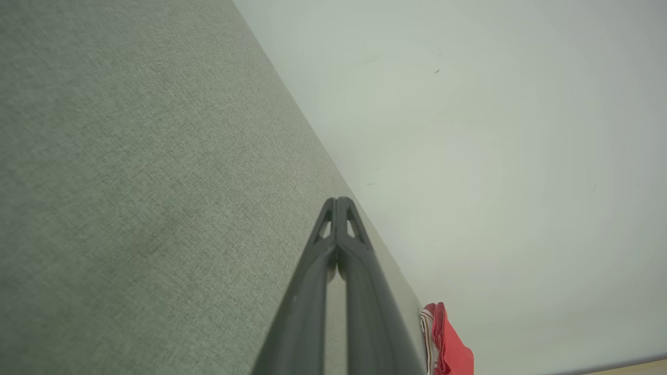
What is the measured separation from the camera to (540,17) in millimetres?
469

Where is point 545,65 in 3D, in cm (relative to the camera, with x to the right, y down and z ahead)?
(44.7, -28.1, 51.3)

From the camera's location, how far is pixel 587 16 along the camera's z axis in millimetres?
461

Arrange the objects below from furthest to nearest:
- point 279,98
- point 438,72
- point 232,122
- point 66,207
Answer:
1. point 438,72
2. point 279,98
3. point 232,122
4. point 66,207

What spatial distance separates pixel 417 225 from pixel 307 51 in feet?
1.77

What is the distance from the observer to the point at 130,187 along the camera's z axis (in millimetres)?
153

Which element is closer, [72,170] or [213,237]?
[72,170]

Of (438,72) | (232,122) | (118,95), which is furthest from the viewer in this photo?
(438,72)

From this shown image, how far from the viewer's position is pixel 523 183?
0.66m

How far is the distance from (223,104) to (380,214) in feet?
1.81

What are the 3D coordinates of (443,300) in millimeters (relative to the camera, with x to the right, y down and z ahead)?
(395, 372, 907)

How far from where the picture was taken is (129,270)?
137mm

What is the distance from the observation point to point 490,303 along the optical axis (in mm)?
898

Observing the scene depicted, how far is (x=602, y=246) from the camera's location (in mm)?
730

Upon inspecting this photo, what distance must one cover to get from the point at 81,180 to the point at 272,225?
0.15m

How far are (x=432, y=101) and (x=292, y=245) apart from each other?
0.48 meters

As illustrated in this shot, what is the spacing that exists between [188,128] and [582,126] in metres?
0.81

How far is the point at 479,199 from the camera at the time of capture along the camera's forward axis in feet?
2.27

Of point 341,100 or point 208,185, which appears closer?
point 208,185

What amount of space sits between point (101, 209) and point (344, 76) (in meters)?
0.52

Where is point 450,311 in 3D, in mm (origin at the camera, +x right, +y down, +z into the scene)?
(433, 421, 929)

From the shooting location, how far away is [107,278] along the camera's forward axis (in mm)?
127

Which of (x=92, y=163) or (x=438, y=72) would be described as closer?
(x=92, y=163)
